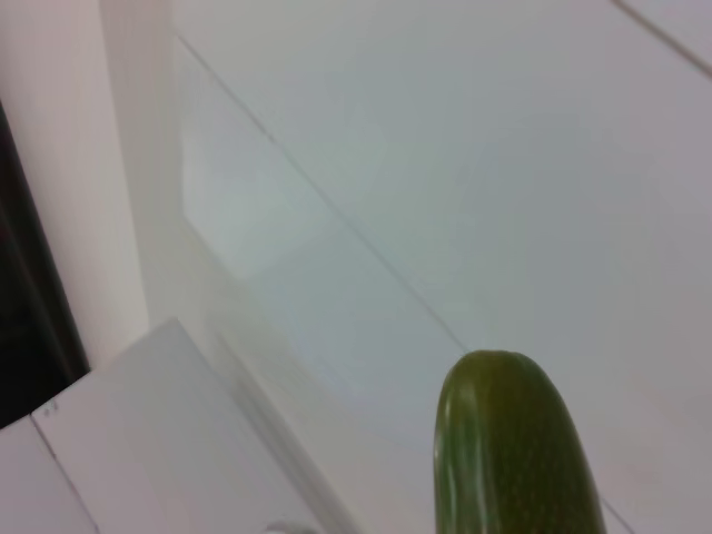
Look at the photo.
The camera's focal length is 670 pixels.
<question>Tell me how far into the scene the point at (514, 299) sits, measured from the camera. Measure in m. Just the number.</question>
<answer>0.5</answer>
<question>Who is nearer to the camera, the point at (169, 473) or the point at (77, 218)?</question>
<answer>point at (169, 473)</answer>
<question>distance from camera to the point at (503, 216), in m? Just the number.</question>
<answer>0.5</answer>
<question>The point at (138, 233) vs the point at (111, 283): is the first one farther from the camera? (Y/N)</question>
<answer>N</answer>
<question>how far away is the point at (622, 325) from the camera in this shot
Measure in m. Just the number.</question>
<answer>0.5</answer>
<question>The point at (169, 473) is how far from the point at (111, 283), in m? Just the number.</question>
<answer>0.5</answer>
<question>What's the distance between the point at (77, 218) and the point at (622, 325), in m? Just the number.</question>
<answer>1.4</answer>
